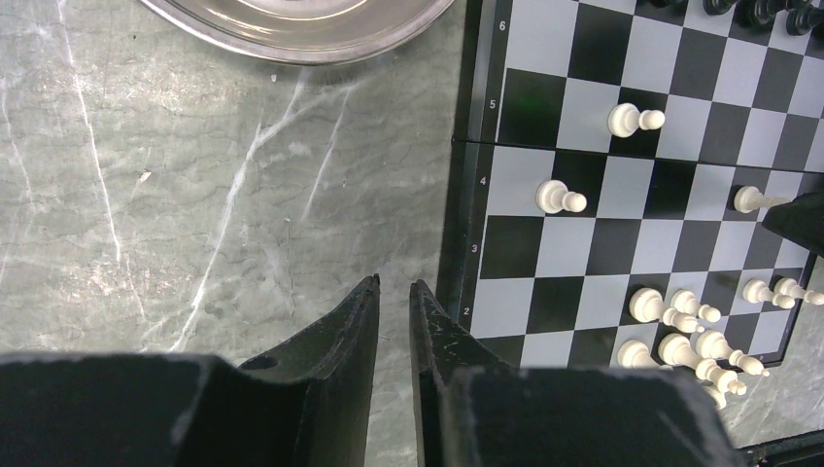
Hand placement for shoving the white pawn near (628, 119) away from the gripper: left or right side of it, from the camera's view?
left
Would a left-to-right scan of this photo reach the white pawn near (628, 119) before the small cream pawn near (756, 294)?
yes
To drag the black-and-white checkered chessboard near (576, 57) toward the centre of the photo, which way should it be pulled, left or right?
left
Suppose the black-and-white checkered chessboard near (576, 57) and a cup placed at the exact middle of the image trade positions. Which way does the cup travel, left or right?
right
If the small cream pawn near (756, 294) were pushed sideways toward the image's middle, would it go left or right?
left
